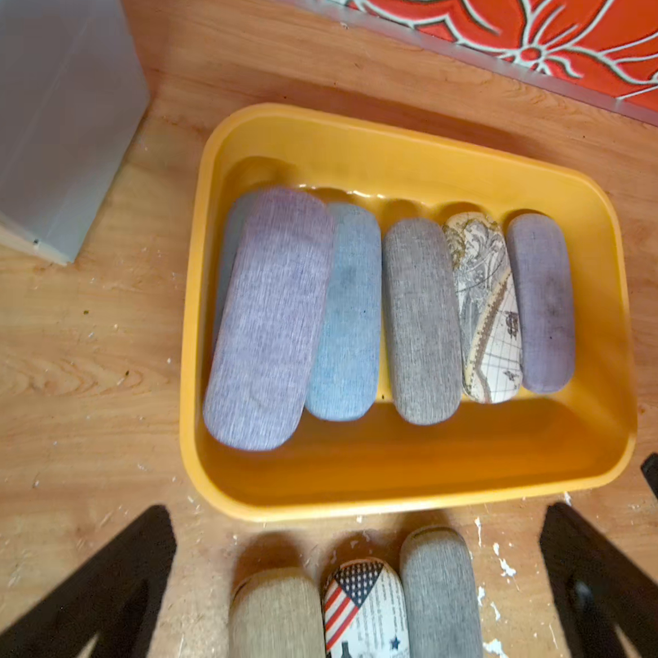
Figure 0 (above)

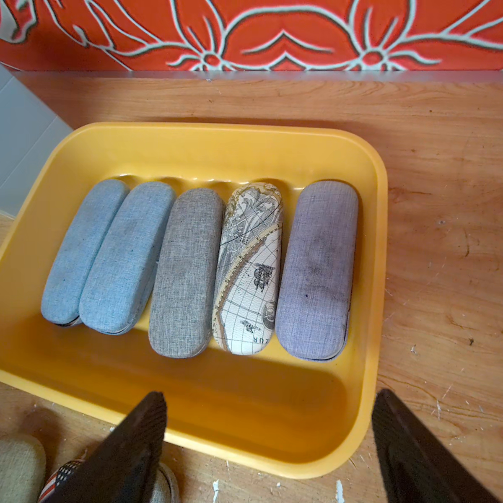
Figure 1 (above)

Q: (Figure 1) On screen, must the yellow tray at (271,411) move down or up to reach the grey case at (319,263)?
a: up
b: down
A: a
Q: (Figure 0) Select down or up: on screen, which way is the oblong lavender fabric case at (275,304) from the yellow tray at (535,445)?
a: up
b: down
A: a
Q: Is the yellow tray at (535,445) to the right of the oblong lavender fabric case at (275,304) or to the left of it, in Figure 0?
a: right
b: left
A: a
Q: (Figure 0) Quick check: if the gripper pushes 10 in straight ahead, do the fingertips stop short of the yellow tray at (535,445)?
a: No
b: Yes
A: a
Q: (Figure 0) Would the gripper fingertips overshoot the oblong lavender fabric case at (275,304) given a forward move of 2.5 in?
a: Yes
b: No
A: b
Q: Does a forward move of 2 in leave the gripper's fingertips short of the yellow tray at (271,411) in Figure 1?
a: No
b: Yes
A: b
